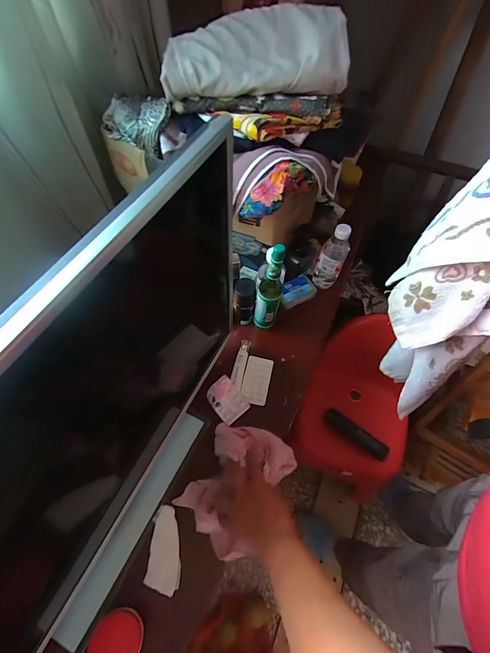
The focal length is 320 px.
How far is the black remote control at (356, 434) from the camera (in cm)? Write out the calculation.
Opposite edges: (324, 413), (386, 458)
Actual size across the view ≈ 22.7 cm
Size in pixels = sqrt((386 - 324)^2 + (458 - 413)^2) = 77 px
Depth = focal length * actual size / size in pixels = 320 * 22.7 / 77 = 94.3 cm
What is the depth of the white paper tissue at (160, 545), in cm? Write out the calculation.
Opposite edges: (174, 508), (158, 593)
Actual size across the view ≈ 14.1 cm
Size in pixels = sqrt((174 - 158)^2 + (593 - 508)^2) = 86 px
Depth = focal length * actual size / size in pixels = 320 * 14.1 / 86 = 52.5 cm
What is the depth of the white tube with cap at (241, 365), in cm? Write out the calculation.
Opposite edges: (246, 340), (234, 386)
Actual size across the view ≈ 10.1 cm
Size in pixels = sqrt((246 - 234)^2 + (386 - 340)^2) = 48 px
Depth = focal length * actual size / size in pixels = 320 * 10.1 / 48 = 67.3 cm
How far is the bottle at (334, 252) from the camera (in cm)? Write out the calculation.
Opposite edges: (346, 224), (318, 288)
Actual size across the view ≈ 16.8 cm
Size in pixels = sqrt((346 - 318)^2 + (288 - 224)^2) = 70 px
Depth = focal length * actual size / size in pixels = 320 * 16.8 / 70 = 76.8 cm
